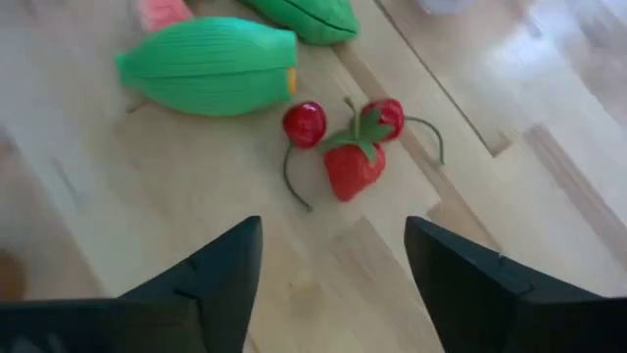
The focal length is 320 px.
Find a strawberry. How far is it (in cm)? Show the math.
Pixel: (353, 167)
Edge pixels: (334, 190), (379, 108)
Apparent size = √((379 - 334)² + (190 - 108)²) = 94 px
Real size ≈ 5.0 cm
Depth = focal length · real size / apparent size = 320 · 5.0 / 94 = 17.0 cm
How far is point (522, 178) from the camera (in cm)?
19.5
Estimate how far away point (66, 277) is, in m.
0.16
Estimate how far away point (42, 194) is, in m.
0.17
